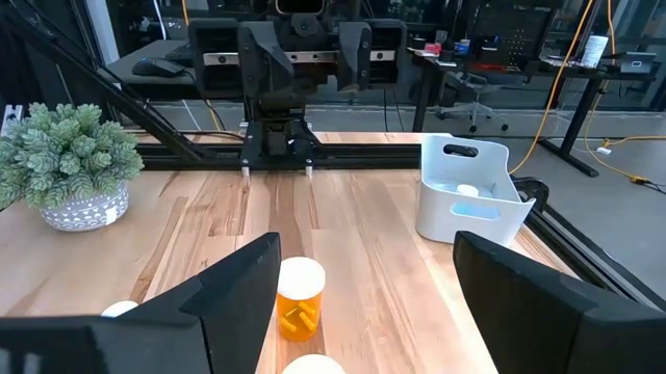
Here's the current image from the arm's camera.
| fingertip-to-bottle at (300, 296) displacement | left by 1.8 inches / down by 5.0 inches / forward by 5.3 inches |
